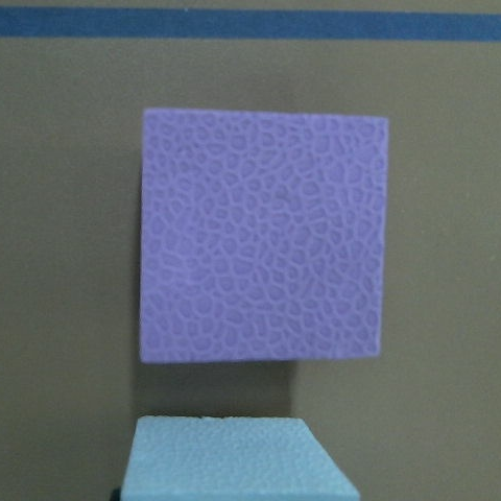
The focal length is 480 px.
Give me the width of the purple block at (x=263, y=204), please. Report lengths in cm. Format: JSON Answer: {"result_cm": 6.0}
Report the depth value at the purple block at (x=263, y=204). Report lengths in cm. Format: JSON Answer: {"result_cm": 11.6}
